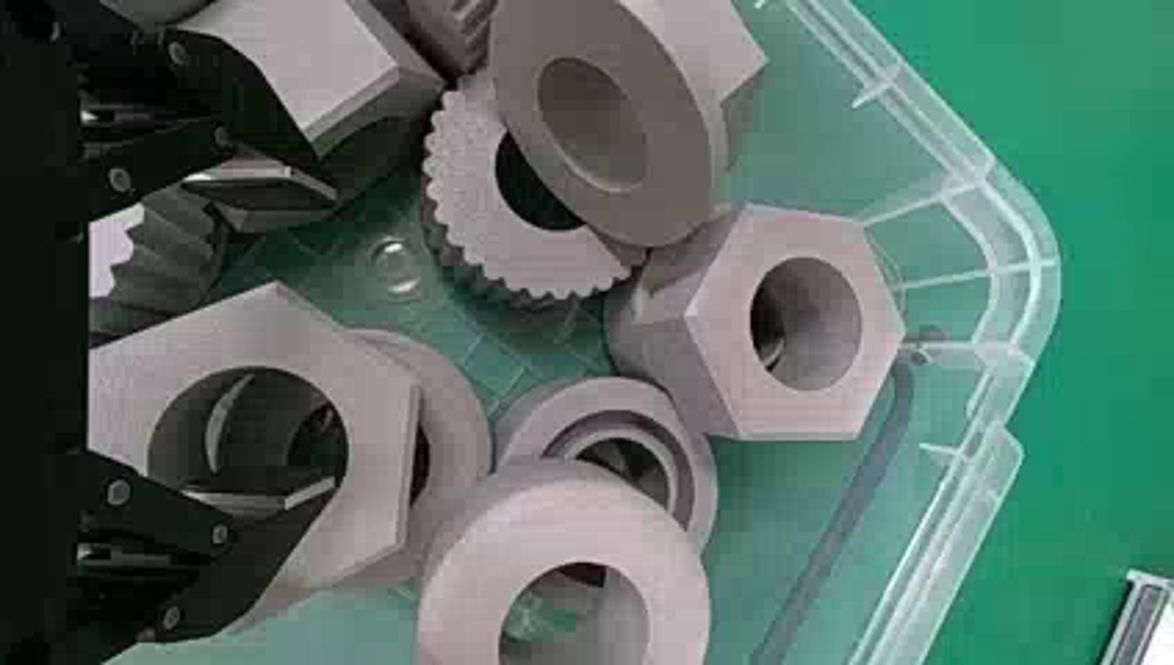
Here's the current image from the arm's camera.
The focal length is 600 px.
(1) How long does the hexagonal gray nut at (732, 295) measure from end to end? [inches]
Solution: 4.8 inches
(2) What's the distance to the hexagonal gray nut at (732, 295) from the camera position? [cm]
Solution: 21.5 centimetres
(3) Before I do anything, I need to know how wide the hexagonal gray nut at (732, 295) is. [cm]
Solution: 8.5 centimetres
